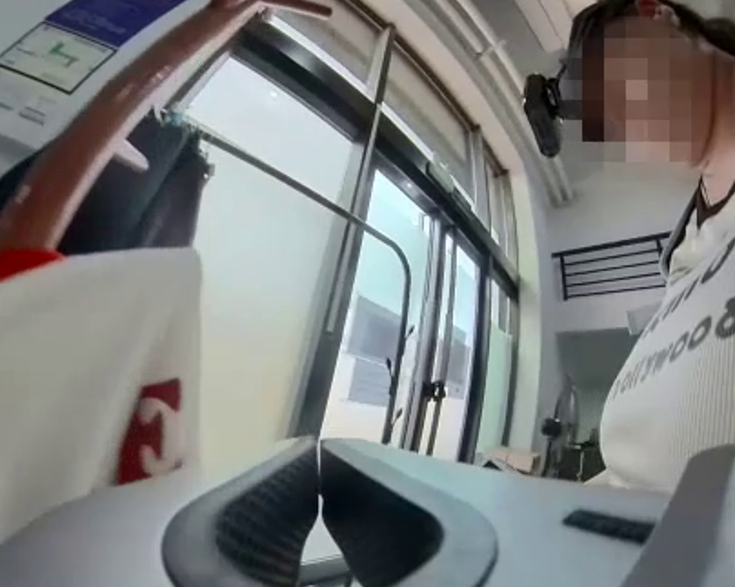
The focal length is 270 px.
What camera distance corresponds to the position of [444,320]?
1848mm

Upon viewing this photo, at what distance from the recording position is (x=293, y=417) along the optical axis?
3.220 feet

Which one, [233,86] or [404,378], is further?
[404,378]

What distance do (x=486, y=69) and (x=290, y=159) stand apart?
3.10 meters

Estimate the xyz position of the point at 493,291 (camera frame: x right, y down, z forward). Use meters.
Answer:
(1.314, -0.023, 2.796)

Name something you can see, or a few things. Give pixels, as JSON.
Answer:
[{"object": "white garment", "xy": [10, 391]}]

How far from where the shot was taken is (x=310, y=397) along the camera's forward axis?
1019 millimetres

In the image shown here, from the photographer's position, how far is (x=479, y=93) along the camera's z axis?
2.85 meters

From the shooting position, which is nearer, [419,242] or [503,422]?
[419,242]

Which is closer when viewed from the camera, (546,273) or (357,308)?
(357,308)

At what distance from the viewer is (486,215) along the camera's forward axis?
2.69 meters

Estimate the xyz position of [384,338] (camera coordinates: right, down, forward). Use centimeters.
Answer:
(9.5, 24.3, 146.9)

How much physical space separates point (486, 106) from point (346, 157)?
265.8cm

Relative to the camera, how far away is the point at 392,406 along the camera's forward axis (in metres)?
0.83

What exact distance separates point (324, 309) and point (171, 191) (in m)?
0.87

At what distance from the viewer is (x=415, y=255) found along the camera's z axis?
1.79 metres

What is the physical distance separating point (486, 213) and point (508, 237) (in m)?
0.97

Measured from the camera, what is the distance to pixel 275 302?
1066 millimetres
